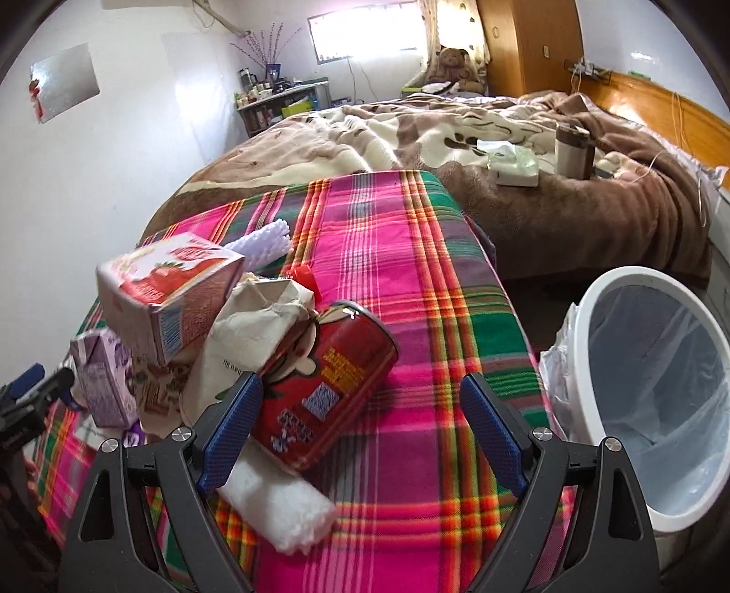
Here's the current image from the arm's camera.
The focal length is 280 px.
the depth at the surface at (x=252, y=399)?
0.102 m
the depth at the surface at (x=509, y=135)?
0.568 m
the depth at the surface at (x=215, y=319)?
0.130 m
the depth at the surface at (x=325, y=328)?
0.136 m
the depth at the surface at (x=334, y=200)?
0.340 m
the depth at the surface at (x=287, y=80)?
1.927 m
